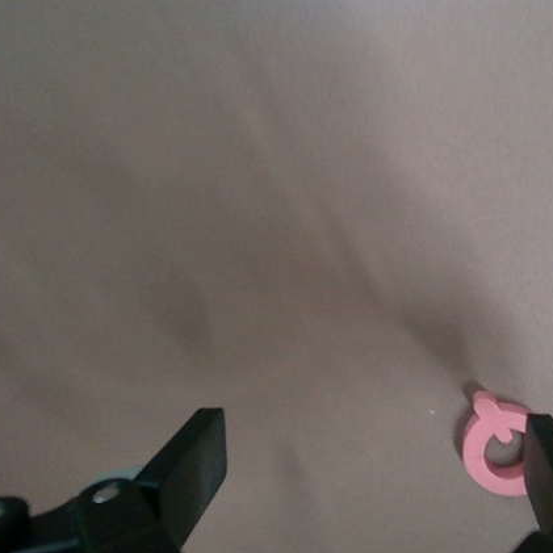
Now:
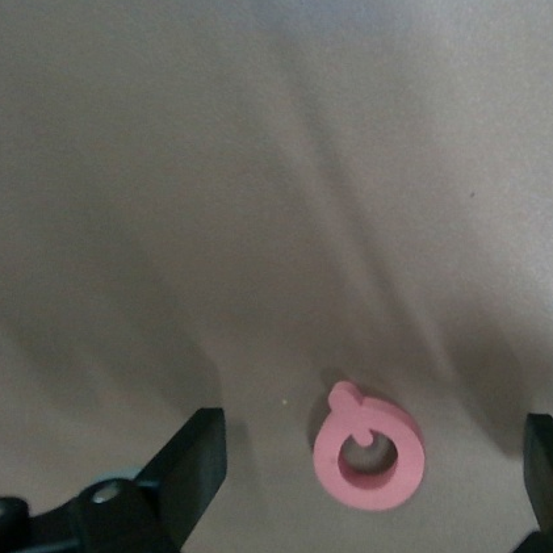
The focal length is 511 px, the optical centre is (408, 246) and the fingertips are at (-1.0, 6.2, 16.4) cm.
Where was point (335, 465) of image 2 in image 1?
[482, 460]
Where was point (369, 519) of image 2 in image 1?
[510, 504]
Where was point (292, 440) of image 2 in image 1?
[440, 443]
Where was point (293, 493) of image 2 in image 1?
[443, 487]
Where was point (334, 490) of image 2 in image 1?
[482, 481]
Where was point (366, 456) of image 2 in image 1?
[503, 451]
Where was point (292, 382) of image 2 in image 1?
[437, 395]
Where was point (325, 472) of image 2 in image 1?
[473, 466]
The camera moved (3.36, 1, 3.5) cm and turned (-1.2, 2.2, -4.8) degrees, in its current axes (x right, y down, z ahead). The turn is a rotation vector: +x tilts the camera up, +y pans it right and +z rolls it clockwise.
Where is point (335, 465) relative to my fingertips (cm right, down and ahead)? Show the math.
In image 1: (482, 460)
Lens distortion: small
With the camera's turn undone = (482, 460) rotated by (1.2, -2.2, 4.8) degrees = (444, 451)
Shift in x = 444 - 335 = 109 px
Pixels from centre = 444 - 408 = 36 px
Depth = (focal length * move right - pixels from centre * move ahead) / shift = (511 * 3.36 - 36 * 3.5) / 109 = (1716.96 - 126) / 109 = 1590.96 / 109 = 14.6 cm
Right of the camera = (x - centre x) * depth / focal length = (335 - 408) * 14.6 / 511 = -2.1 cm
Down from the camera = (y - centre y) * depth / focal length = (465 - 246) * 14.6 / 511 = 6.3 cm
Offset = (right, down, depth) - fingertips = (-2.1, 6.3, 14.6) - (-1.0, 6.2, 16.4) = (-1.1, 0.1, -1.8) cm
If I closed now, would that point be between the fingertips? yes
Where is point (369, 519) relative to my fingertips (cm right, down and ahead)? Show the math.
In image 1: (510, 504)
Lens distortion: small
With the camera's turn undone = (510, 504) rotated by (1.2, -2.2, 4.8) degrees = (468, 496)
Shift in x = 468 - 369 = 99 px
Pixels from centre = 468 - 408 = 60 px
Depth = (focal length * move right - pixels from centre * move ahead) / shift = (511 * 3.36 - 60 * 3.5) / 99 = (1716.96 - 210) / 99 = 1506.96 / 99 = 15.2 cm
Right of the camera = (x - centre x) * depth / focal length = (369 - 408) * 15.2 / 511 = -1.2 cm
Down from the camera = (y - centre y) * depth / focal length = (519 - 246) * 15.2 / 511 = 8.1 cm
Offset = (right, down, depth) - fingertips = (-1.2, 8.1, 15.2) - (-1.0, 6.2, 16.4) = (-0.2, 1.9, -1.2) cm
If I closed now, would that point be between the fingertips? no
